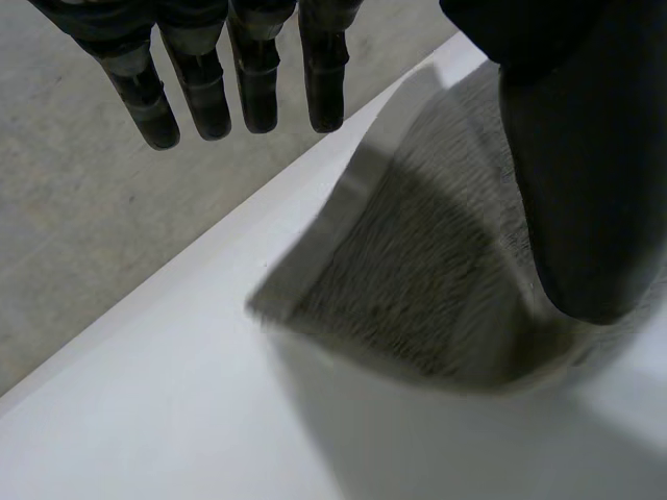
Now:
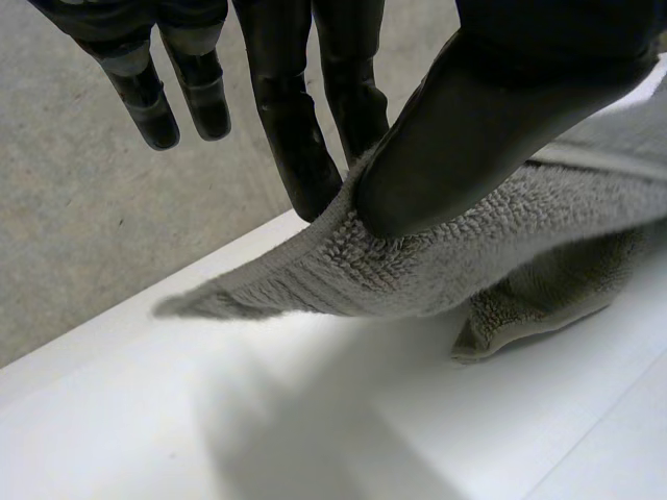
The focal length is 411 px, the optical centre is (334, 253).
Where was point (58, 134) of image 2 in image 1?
[51, 120]
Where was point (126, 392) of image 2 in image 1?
[138, 352]
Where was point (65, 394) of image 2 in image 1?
[91, 364]
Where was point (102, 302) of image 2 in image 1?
[131, 280]
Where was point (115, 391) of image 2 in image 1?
[130, 353]
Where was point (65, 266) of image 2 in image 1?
[88, 250]
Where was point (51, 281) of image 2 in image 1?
[79, 266]
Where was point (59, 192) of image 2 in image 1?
[66, 178]
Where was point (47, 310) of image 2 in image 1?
[82, 295]
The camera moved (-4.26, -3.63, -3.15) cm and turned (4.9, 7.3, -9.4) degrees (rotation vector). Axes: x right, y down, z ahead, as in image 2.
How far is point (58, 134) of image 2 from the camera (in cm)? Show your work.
Same point in image 1: (51, 120)
Lens distortion: small
Without the rotation = (51, 120) rotated by (-4.9, -7.3, 9.4) degrees = (2, 95)
Shift in x = 2 - 58 = -56 px
Pixels from centre = 2 - 334 = -332 px
Depth = (focal length * move right - pixels from centre * move ahead) / shift = (411 * (-4.26) - (-332) * (-3.15)) / (-56) = (-1750.86 - 1045.8) / (-56) = -2796.66 / (-56) = 49.9 cm
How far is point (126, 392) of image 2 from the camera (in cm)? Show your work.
Same point in image 1: (138, 352)
Lens distortion: small
Without the rotation = (138, 352) rotated by (-4.9, -7.3, 9.4) degrees = (45, 358)
Shift in x = 45 - 126 = -81 px
Pixels from centre = 45 - 334 = -289 px
Depth = (focal length * move right - pixels from centre * move ahead) / shift = (411 * (-4.26) - (-289) * (-3.15)) / (-81) = (-1750.86 - 910.35) / (-81) = -2661.21 / (-81) = 32.9 cm
